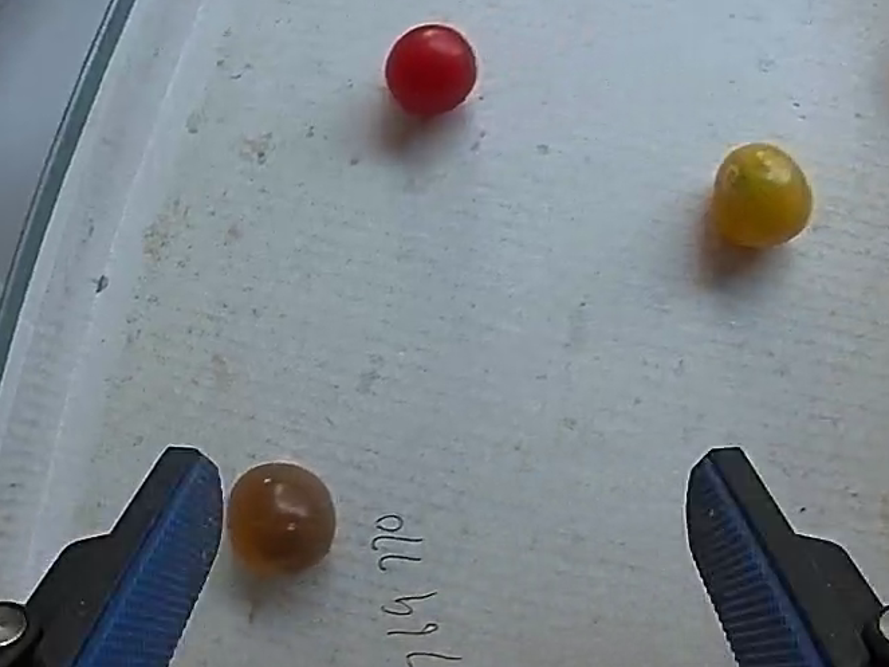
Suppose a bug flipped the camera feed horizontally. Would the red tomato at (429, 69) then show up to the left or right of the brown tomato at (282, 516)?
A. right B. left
B

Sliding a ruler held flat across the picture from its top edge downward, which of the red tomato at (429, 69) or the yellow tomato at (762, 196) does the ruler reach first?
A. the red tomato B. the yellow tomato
A

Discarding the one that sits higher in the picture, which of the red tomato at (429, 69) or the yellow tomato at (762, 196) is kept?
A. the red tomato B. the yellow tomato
B

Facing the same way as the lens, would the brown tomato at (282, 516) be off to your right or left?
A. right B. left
B

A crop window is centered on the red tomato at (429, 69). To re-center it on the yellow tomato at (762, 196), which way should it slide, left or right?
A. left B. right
B

